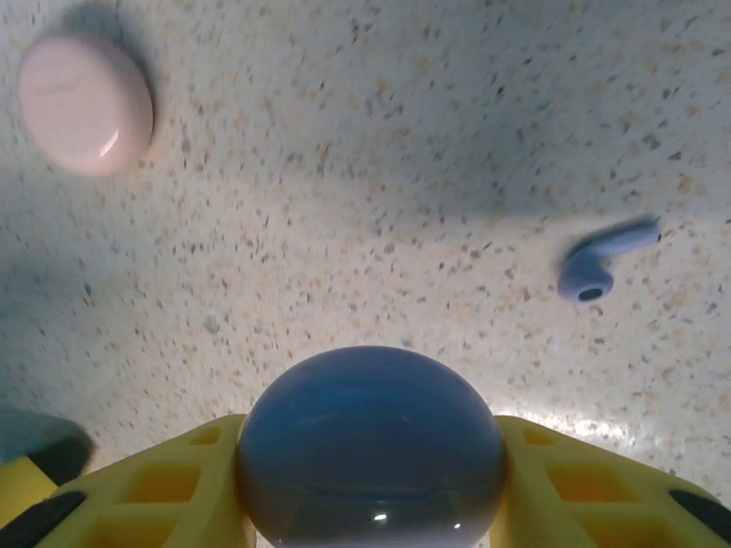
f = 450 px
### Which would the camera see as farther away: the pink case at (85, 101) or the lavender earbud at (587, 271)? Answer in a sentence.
That would be the pink case.

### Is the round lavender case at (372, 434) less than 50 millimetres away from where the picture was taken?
no

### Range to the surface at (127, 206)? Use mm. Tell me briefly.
Close to 181 millimetres.

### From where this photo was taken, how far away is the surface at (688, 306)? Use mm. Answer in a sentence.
The camera is 134 millimetres from the surface at (688, 306).

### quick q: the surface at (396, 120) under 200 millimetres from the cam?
yes

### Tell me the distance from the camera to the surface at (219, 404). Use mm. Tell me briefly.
Approximately 195 millimetres.

